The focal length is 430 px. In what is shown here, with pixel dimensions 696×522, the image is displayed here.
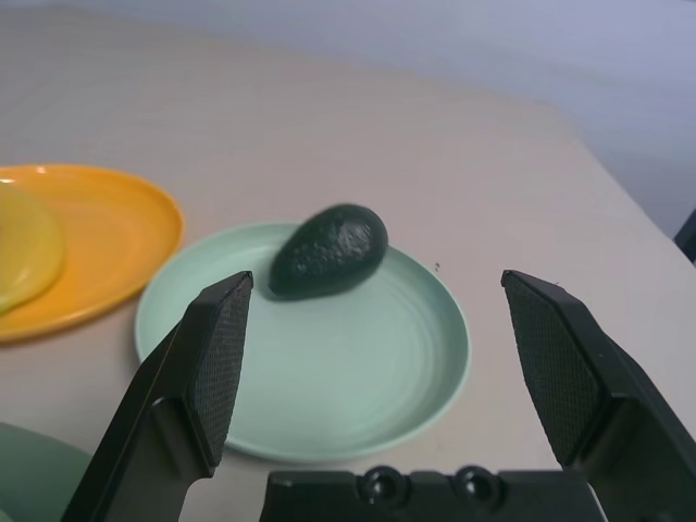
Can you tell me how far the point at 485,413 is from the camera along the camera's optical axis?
233 millimetres

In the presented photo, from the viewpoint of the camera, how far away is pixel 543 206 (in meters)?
0.45

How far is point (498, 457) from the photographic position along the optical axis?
0.699 ft

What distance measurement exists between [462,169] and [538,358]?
0.42 m

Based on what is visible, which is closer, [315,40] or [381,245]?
[381,245]

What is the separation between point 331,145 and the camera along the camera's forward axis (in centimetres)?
49.2

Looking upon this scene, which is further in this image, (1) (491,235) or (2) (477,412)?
(1) (491,235)

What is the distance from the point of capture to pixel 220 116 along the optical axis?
511 mm

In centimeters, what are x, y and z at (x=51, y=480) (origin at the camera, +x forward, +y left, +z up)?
(18.0, 12.4, -9.3)

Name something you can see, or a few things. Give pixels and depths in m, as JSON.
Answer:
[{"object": "dark avocado", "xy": [325, 249], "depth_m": 0.258}, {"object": "green plate", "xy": [370, 381], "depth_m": 0.240}]

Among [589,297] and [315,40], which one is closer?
[589,297]

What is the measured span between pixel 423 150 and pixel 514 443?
37.9 cm

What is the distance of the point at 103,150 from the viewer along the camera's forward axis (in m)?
0.40

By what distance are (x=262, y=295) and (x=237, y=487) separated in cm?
11.8

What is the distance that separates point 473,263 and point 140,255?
0.25 metres

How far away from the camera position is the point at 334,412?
0.22 meters

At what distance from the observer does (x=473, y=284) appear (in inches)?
12.79

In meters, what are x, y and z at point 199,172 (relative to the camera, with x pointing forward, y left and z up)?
(0.396, 0.132, 0.082)
